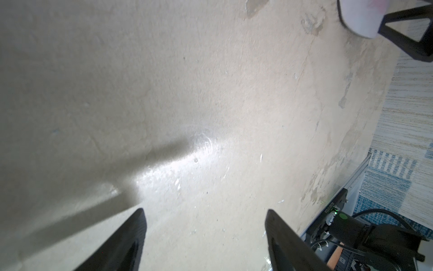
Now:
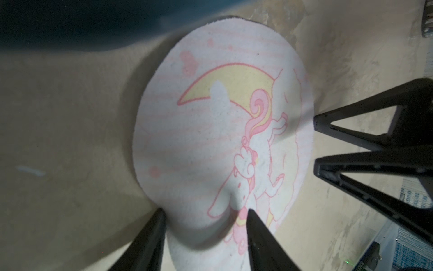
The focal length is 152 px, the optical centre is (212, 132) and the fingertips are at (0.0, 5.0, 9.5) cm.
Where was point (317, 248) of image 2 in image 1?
[302, 177]
